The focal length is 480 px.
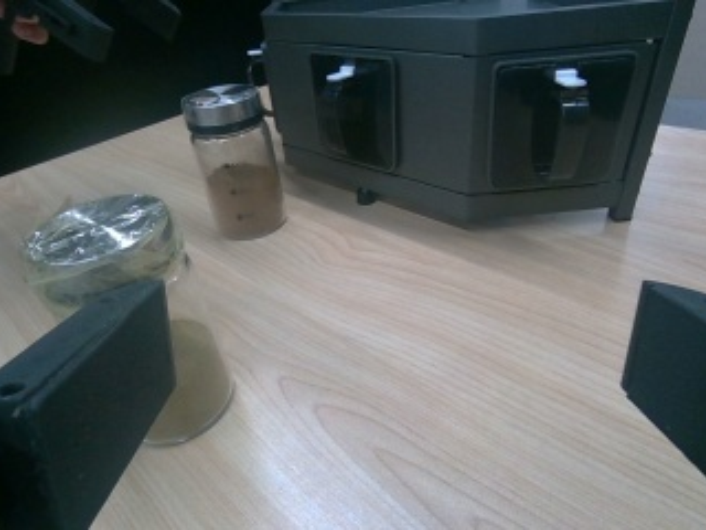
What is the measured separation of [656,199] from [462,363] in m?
0.26

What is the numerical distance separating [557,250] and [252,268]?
0.24 meters

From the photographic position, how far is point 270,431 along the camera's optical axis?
255mm

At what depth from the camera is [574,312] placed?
1.012ft

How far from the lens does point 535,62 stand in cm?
31.8

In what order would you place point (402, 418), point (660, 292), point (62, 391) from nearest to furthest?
point (62, 391), point (660, 292), point (402, 418)

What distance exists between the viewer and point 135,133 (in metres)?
0.75

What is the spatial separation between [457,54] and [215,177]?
0.21m

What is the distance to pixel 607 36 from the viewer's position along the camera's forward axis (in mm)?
311

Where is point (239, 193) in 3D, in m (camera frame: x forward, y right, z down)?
(0.406, -0.096, -0.061)

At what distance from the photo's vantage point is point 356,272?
14.65 inches

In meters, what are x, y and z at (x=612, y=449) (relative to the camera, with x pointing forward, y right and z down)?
(0.226, 0.123, 0.088)

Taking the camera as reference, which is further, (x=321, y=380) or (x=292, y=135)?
(x=292, y=135)

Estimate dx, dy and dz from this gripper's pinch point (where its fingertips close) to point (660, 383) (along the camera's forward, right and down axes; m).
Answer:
(-0.028, 0.045, 0.015)

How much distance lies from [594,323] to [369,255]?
0.17m

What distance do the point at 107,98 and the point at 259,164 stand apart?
50.9 centimetres

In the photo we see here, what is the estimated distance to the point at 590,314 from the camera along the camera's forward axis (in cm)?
30.6

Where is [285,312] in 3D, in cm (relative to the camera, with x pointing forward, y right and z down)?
(33.9, -4.7, 3.4)

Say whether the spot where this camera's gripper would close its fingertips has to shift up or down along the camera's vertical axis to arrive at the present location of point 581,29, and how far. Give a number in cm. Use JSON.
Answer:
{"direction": "up", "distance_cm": 15.9}

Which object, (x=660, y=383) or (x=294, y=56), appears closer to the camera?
(x=660, y=383)

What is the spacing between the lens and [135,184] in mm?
570

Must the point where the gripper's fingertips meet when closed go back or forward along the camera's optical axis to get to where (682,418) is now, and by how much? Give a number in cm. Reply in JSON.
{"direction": "back", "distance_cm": 3.2}

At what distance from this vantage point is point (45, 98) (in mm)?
697

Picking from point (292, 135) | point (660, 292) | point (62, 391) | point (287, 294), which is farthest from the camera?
point (292, 135)

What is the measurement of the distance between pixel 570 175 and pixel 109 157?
1.947ft

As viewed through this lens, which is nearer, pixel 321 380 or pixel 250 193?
pixel 321 380

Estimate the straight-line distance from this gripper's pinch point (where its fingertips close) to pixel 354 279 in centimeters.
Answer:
25.3
